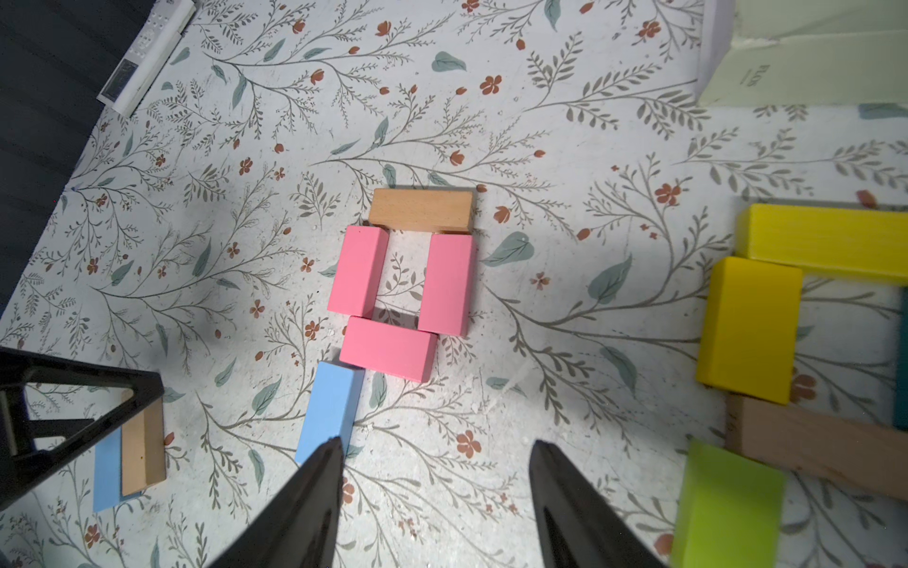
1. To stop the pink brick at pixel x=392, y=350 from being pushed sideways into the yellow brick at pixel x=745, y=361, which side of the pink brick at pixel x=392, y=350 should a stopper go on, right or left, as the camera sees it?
right
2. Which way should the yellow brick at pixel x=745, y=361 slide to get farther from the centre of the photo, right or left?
right
